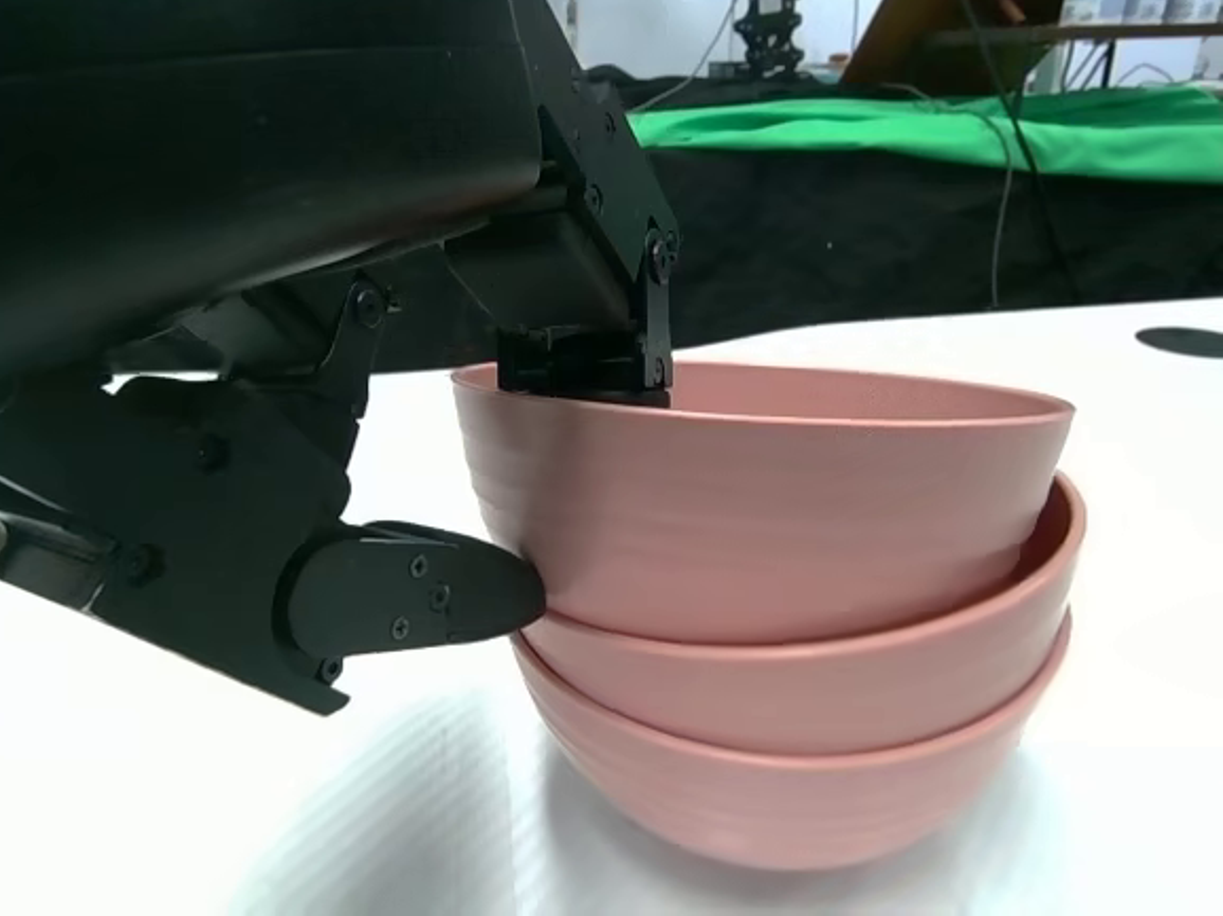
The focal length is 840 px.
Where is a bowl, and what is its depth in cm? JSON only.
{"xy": [792, 504], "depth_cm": 12.0}
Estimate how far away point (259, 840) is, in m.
0.188
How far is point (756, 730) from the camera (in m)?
0.132
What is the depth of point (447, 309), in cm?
75.8
